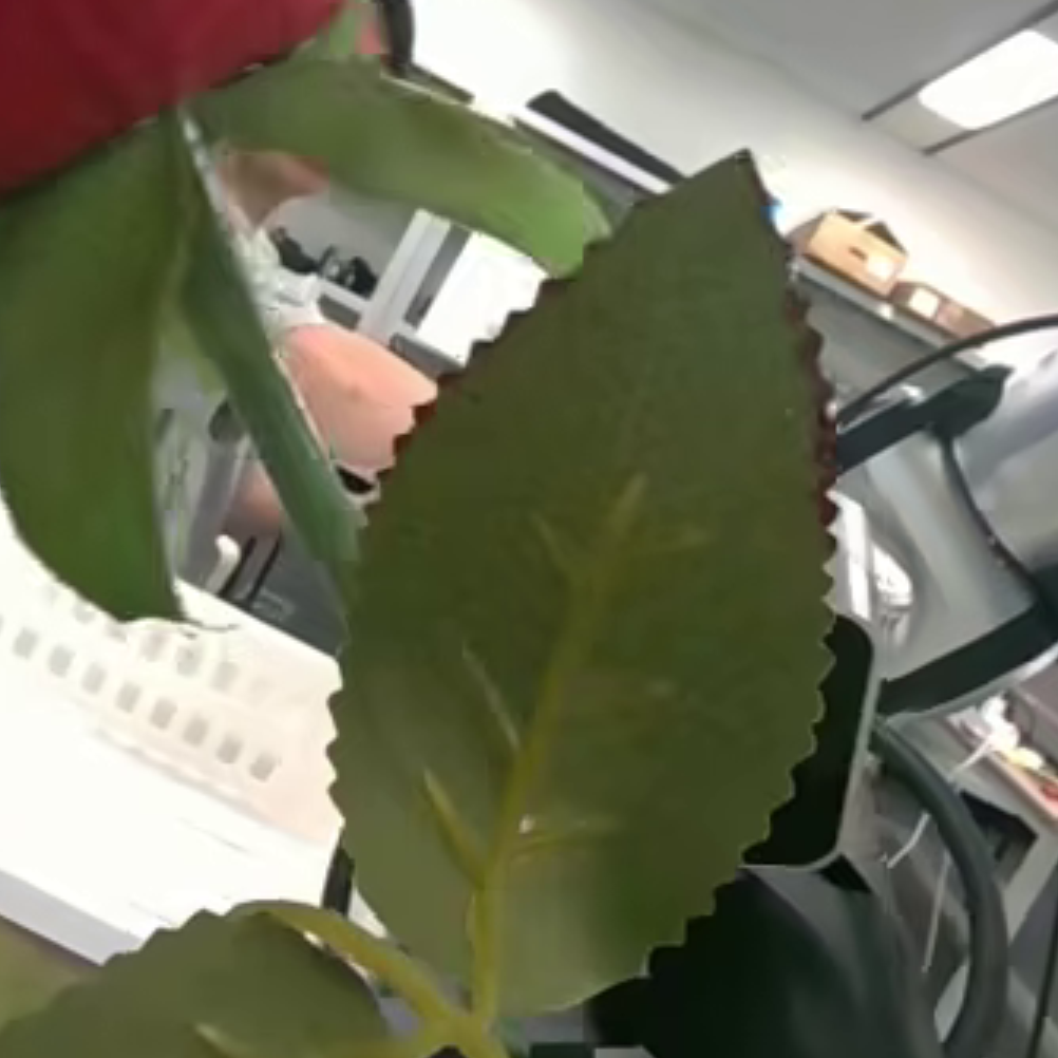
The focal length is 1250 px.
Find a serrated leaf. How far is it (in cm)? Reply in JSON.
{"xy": [593, 625], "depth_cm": 8.9}
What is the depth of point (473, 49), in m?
5.339
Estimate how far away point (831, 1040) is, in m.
0.156
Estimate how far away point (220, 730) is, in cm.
80.1
